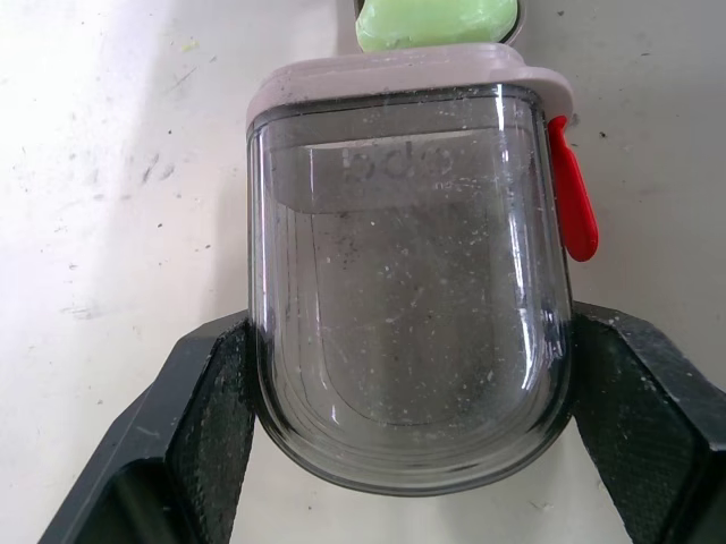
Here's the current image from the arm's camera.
The image puts the red latch at (573, 203) at a depth of 9 cm.
In this photo, of the surface at (126, 138) and the surface at (328, 349), the more distant one is the surface at (126, 138).
The estimated depth of the surface at (301, 231) from the camera is 9 cm.
The surface at (593, 383) has a depth from the camera of 8 cm.
The distance between the lens and the surface at (370, 127) is 9 cm.
The surface at (20, 476) appears at a camera distance of 13 cm.
Looking through the camera, the surface at (481, 373) is about 8 cm away.
The distance from the surface at (20, 476) to the red latch at (573, 203) is 17 cm.
